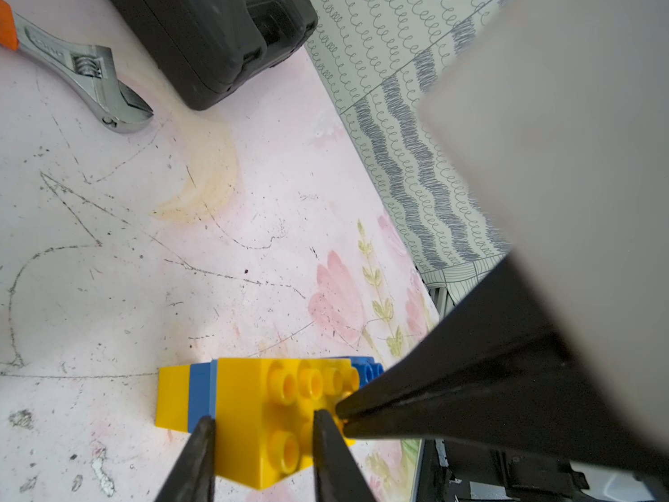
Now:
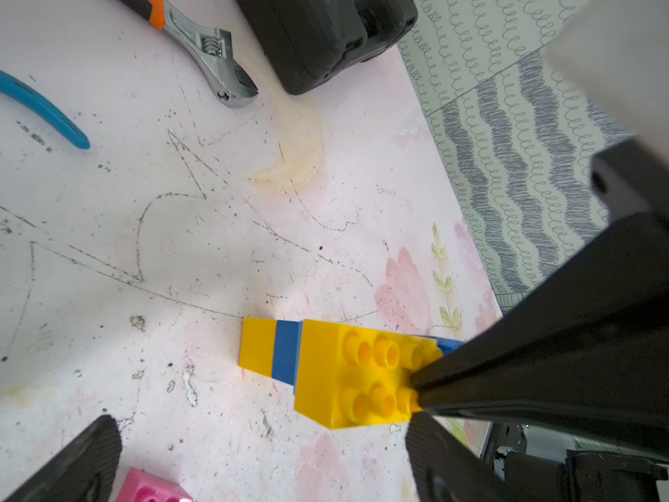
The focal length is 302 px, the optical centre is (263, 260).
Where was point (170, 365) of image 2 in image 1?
[73, 457]
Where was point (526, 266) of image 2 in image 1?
[443, 244]
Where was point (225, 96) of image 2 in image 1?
[112, 122]
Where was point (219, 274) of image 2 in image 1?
[128, 331]
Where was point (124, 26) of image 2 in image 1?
out of view
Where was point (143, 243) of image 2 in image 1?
[19, 318]
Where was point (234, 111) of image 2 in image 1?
[127, 137]
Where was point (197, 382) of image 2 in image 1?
[112, 466]
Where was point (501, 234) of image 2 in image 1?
[419, 218]
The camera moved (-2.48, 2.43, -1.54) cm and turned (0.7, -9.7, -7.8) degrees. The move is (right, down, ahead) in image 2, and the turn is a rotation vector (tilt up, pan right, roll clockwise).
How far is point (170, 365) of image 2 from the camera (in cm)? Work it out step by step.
In image 1: (73, 457)
Lens distortion: small, but non-square pixels can throw off triangulation
Estimated depth ≈ 18.1 cm
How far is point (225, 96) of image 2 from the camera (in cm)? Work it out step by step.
In image 1: (112, 122)
Lens distortion: small, but non-square pixels can throw off triangulation
Estimated depth ≈ 23.9 cm
